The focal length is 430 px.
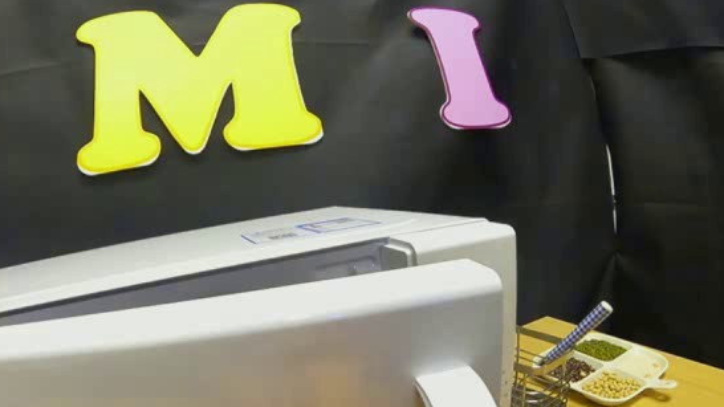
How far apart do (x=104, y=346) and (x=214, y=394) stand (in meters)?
0.036

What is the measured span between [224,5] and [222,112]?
0.728 feet

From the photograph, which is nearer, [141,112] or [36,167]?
[36,167]

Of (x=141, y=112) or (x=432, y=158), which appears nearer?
(x=141, y=112)

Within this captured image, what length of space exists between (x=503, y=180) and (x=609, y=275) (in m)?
0.458

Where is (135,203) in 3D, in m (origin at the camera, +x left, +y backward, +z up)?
(0.298, -0.508, 0.012)

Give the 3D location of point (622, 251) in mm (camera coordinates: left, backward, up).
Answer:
(-654, -917, -102)

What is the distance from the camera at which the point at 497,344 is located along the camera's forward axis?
0.453 feet

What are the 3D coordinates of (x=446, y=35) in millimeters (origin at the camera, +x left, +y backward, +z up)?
(-159, -748, 373)

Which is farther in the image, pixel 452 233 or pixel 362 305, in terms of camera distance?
pixel 452 233

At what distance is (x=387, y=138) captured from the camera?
0.681 meters

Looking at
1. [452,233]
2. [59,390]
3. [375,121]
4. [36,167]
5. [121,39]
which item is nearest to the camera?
[59,390]

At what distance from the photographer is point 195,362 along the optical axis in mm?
103

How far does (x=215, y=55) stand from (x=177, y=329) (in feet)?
1.945

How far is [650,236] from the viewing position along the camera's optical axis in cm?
84.7

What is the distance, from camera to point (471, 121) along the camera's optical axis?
2.442ft

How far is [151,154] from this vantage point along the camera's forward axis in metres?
0.527

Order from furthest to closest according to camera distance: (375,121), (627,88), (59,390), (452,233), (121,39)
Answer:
(627,88) → (375,121) → (121,39) → (452,233) → (59,390)

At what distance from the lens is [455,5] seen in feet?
2.580

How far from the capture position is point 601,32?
87.3 centimetres

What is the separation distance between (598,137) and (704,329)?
586 millimetres

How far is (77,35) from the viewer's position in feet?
1.576

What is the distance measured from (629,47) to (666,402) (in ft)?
2.921
